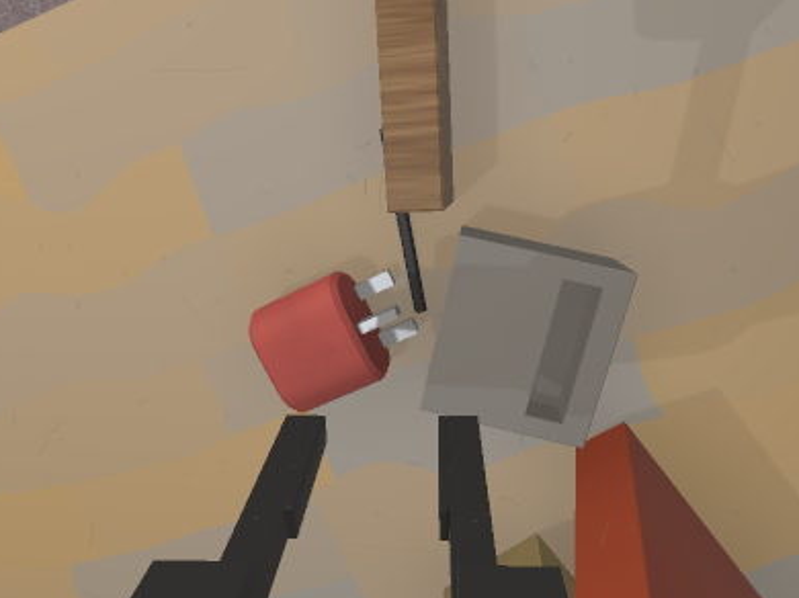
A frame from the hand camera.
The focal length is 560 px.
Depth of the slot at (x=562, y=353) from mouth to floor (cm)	1.6 centimeters
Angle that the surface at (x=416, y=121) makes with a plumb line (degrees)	90°
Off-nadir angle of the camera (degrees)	15°
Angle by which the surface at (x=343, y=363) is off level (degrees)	4°
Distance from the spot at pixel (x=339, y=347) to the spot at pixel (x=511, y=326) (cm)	6.3 centimeters
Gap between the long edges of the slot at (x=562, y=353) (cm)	1.4 centimeters
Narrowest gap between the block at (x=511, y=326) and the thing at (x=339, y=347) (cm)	0.8 centimeters
